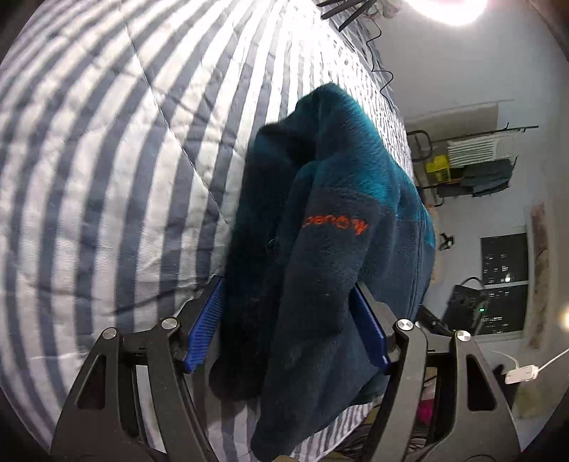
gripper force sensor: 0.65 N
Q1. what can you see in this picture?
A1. dark garment, striped bedding, gripper fingers, hanging laundry, white cable

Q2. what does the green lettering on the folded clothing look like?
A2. the lettering isn't green, it's orange.

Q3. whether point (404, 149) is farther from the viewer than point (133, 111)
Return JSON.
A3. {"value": true}

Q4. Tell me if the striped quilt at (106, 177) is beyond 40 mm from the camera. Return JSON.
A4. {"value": true}

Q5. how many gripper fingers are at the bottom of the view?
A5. there are two gripper fingers.

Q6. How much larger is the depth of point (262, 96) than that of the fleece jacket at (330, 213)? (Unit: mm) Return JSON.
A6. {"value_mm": 65}

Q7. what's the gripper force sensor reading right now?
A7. the gripper force sensor reads 0.65 N.

